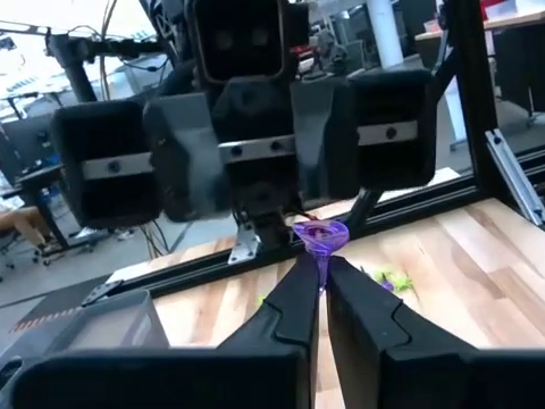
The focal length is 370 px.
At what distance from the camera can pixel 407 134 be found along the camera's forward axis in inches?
7.40

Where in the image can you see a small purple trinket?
(319, 238)

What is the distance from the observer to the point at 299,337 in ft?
0.198

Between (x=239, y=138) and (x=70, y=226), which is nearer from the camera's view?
(x=239, y=138)

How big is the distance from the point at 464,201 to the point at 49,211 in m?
4.491

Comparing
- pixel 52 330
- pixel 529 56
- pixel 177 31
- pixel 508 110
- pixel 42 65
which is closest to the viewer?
pixel 177 31

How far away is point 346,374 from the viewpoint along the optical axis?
0.262 ft

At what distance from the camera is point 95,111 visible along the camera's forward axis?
0.173m

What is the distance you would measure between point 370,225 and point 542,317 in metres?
0.283

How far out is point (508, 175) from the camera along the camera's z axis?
1.635 ft

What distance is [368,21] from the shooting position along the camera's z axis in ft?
13.241

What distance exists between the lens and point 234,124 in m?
0.189

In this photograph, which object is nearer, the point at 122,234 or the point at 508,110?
the point at 508,110

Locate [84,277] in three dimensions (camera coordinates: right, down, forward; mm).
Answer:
(-1709, 668, 3408)

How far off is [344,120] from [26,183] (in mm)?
4522

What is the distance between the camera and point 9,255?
5.091m

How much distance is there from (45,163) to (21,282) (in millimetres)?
1284

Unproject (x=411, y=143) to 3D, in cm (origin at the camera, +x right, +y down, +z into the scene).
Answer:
(7.4, -3.2, 19.3)
